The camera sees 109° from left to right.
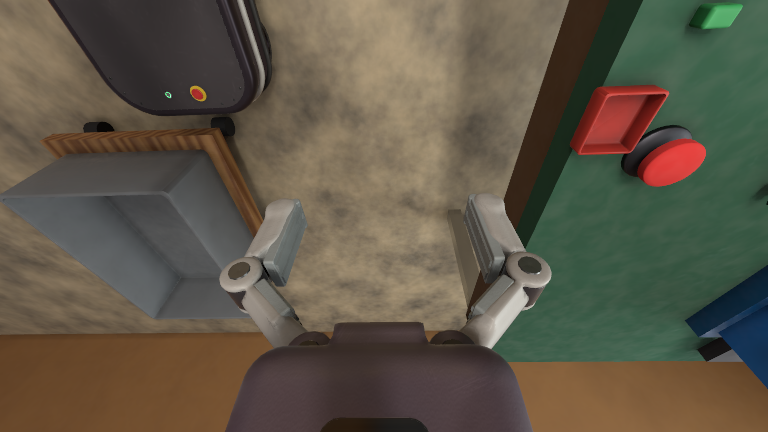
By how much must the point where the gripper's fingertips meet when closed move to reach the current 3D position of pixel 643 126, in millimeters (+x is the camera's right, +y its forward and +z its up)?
(363, 264, 122)

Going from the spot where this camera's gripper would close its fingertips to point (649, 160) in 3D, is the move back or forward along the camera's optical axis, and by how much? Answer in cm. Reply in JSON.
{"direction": "forward", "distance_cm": 28.6}

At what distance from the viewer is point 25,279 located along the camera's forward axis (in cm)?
209.5

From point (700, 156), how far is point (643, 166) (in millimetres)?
64

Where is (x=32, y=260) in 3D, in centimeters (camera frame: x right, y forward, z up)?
(-247.1, 193.1, -31.3)

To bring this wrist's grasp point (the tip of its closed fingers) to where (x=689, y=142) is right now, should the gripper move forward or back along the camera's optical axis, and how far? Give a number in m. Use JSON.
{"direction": "forward", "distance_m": 0.263}

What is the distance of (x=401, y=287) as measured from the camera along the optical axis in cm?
211.9

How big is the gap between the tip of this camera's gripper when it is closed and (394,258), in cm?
178.2

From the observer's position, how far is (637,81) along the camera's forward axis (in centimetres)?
36.7

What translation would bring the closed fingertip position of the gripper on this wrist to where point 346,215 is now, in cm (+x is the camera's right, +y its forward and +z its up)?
(-21.9, 148.6, 0.0)

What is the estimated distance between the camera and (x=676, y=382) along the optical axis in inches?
87.59

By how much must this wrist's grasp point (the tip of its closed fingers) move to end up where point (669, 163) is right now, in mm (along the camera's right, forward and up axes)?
(414, 279, 73)

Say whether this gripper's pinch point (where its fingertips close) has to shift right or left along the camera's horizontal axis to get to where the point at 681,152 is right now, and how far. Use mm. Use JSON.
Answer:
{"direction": "right", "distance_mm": 418}

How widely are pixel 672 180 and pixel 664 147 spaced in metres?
0.063

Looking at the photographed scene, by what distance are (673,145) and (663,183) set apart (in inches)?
2.52

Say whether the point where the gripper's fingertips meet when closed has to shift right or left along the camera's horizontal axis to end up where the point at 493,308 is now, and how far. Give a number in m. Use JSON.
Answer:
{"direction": "right", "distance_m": 0.030}

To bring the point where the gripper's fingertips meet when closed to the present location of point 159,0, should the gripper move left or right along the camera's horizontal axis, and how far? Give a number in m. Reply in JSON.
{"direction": "left", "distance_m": 0.587}

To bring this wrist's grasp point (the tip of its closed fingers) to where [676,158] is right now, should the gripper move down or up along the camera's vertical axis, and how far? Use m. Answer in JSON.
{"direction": "up", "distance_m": 0.079}

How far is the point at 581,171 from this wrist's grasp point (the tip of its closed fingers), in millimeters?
485

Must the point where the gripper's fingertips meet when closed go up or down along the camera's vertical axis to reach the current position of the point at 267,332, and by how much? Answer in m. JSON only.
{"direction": "down", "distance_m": 0.036}
